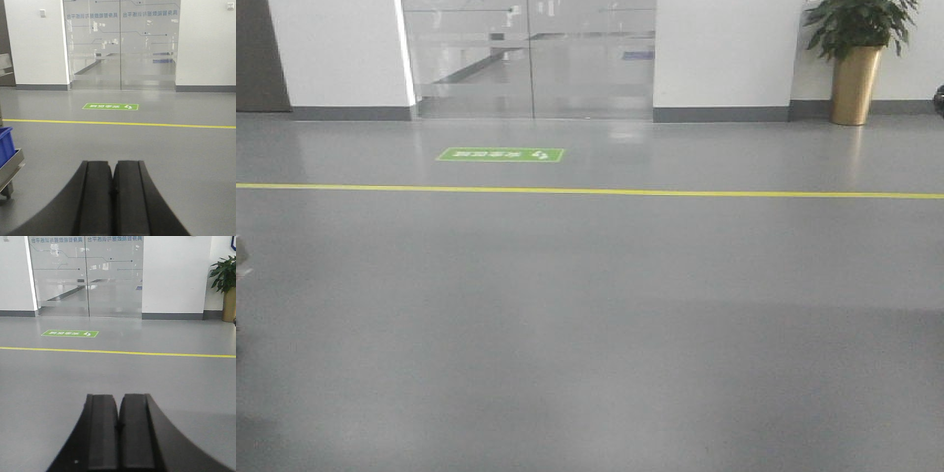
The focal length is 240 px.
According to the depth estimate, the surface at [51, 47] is 12.7 ft from the camera.
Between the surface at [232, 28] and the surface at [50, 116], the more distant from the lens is the surface at [232, 28].
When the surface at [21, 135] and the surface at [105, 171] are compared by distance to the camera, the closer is the surface at [105, 171].
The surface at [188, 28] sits 11.8 ft from the camera.
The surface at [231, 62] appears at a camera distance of 12.1 ft.
